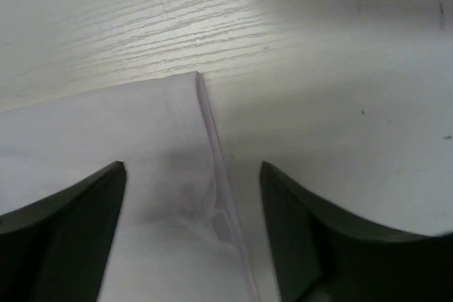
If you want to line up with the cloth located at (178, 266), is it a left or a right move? left
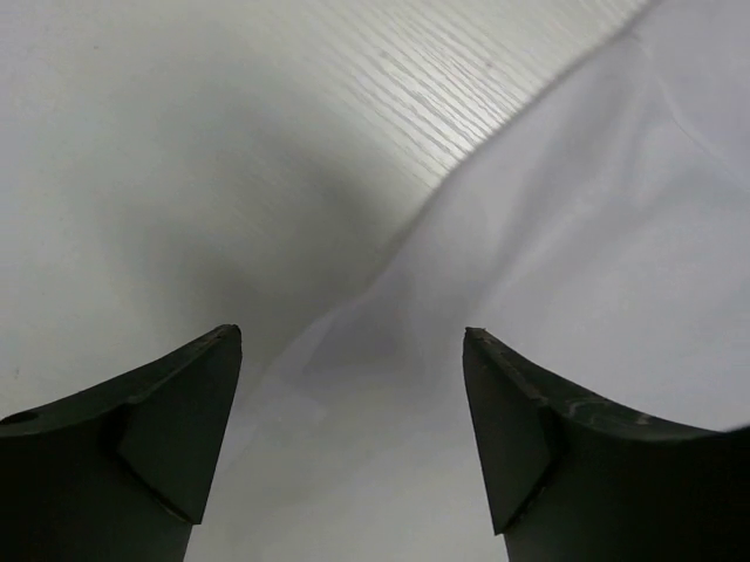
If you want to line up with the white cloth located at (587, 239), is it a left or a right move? right
